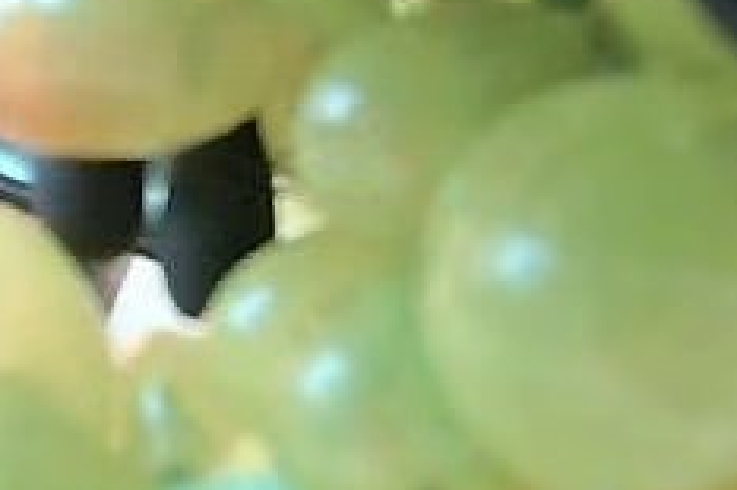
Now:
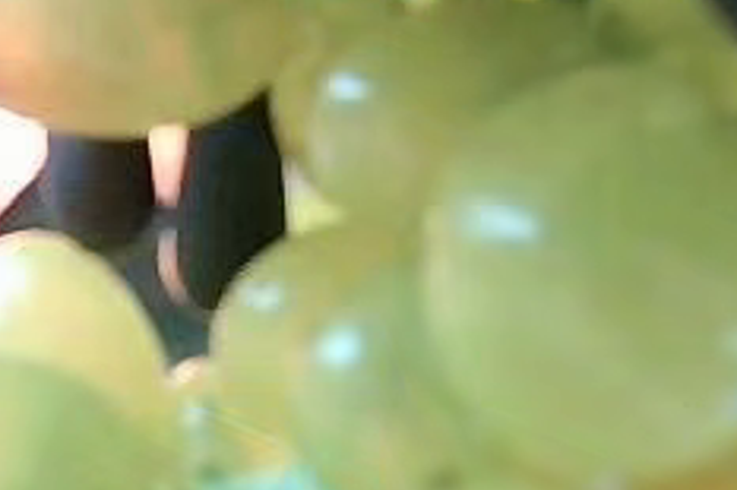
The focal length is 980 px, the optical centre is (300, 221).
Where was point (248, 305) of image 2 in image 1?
on the gripper
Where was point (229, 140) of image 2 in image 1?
on the gripper
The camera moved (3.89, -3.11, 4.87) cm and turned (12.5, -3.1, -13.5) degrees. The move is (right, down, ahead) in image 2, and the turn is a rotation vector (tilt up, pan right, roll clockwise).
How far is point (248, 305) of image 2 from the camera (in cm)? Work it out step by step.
In image 1: it moves with the camera, so can't triangulate
Estimated depth: about 8.1 cm
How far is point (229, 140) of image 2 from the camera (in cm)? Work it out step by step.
In image 1: it moves with the camera, so can't triangulate
Estimated depth: about 10.0 cm
